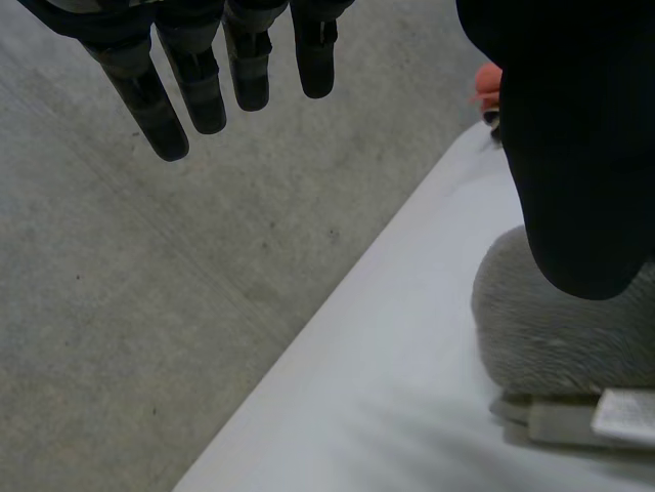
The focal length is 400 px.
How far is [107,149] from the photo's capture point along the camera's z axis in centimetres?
61.9

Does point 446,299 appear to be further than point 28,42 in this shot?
No

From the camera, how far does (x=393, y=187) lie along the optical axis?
2.784 ft

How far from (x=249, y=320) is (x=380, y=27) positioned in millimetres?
692

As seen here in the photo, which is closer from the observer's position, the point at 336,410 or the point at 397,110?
the point at 336,410

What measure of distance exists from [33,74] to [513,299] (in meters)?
0.71

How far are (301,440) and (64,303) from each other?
0.39 m

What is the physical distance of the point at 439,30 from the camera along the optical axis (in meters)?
0.96

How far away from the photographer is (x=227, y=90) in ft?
2.34

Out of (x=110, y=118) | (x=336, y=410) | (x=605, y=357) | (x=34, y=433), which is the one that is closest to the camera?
(x=605, y=357)

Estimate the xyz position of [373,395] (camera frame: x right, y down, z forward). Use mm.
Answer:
(46, 149, 411)

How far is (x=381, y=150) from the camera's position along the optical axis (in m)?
0.85

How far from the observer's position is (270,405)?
0.57 m

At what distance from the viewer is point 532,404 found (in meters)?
0.26

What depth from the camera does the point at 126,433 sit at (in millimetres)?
585

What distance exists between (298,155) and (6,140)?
44.5cm

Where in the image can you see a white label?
(599, 414)

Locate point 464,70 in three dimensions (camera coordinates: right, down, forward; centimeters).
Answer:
(33.5, -44.3, 98.6)
